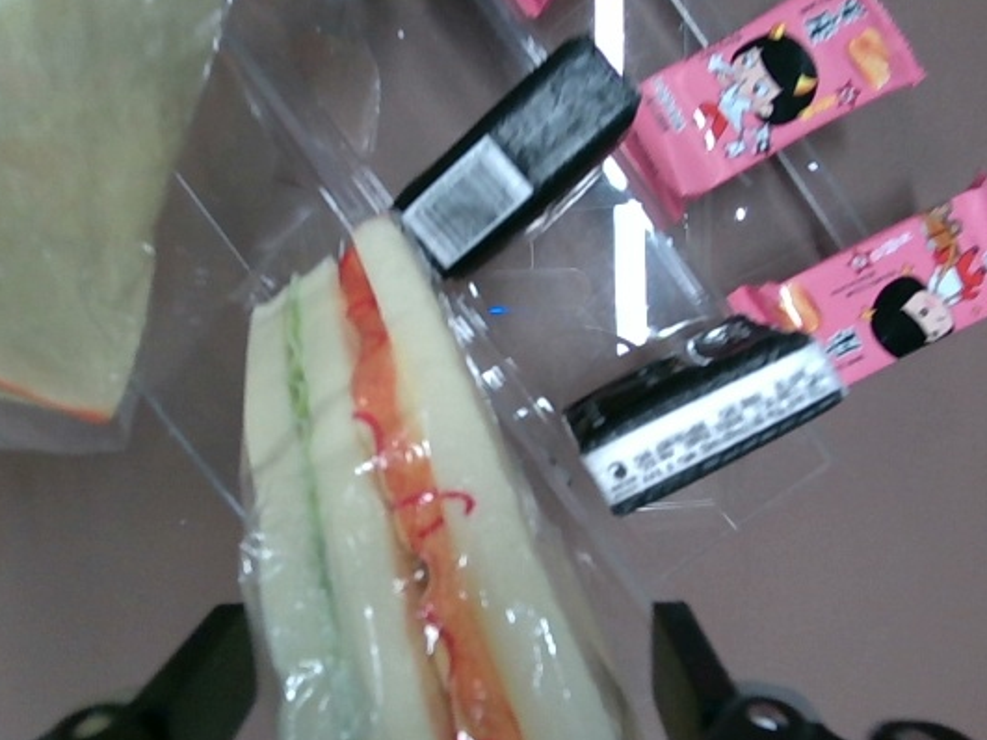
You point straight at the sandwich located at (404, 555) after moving 0.7 centimeters to the left and 2.5 centimeters up.
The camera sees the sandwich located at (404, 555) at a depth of 12.3 centimeters.
